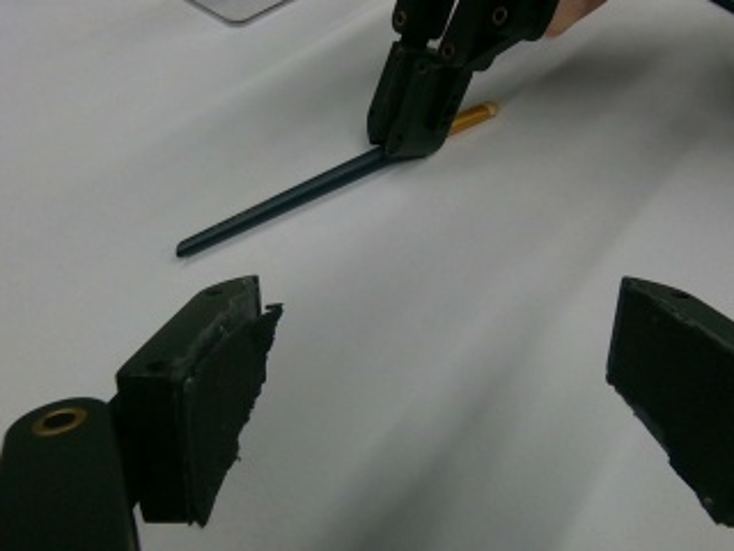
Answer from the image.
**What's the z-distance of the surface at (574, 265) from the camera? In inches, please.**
7.2in, roughly.

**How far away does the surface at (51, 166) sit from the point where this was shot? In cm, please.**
The camera is 20.9cm from the surface at (51, 166).

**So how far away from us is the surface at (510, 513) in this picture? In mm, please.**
The depth is 136mm.

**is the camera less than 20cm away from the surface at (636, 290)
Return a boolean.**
True

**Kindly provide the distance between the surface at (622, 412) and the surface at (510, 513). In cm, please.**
Just about 4.9cm.

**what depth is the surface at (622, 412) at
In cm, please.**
15.1cm.

